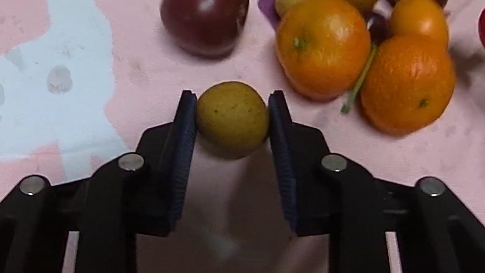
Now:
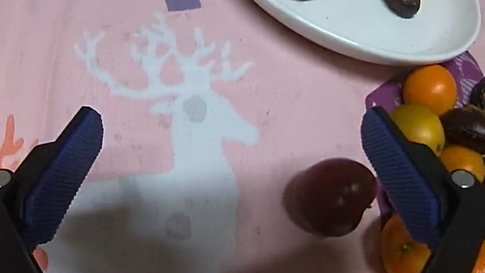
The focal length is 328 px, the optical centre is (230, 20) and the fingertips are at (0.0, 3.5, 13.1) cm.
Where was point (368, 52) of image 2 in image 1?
out of view
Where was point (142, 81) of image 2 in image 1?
out of view
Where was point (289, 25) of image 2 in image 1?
out of view
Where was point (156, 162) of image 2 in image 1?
[35, 28]
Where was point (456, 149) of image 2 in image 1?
out of view
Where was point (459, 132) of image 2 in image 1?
out of view
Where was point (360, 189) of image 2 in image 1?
out of view
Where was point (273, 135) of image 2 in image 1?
out of view
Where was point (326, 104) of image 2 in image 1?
out of view
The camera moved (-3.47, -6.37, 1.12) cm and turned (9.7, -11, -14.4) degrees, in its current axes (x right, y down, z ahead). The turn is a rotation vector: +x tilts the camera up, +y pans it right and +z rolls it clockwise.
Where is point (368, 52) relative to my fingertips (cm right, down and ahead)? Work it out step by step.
In image 1: out of view, so can't triangulate
Depth by eye ≈ 17.5 cm
Right of the camera ≈ 7.9 cm
Down from the camera ≈ 1.8 cm
Offset = (right, down, depth) − fingertips = (7.9, 1.8, 17.5) − (0.0, 3.5, 13.1) = (7.9, -1.7, 4.4) cm
Is that point where the fingertips would close? no
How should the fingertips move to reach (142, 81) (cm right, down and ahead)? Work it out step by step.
In image 1: out of view, so can't triangulate
Depth by eye ≈ 18.4 cm
Right of the camera ≈ -5.1 cm
Down from the camera ≈ 3.5 cm
Offset = (right, down, depth) − fingertips = (-5.1, 3.5, 18.4) − (0.0, 3.5, 13.1) = (-5.1, 0.0, 5.3) cm
Is that point where the fingertips would close? no
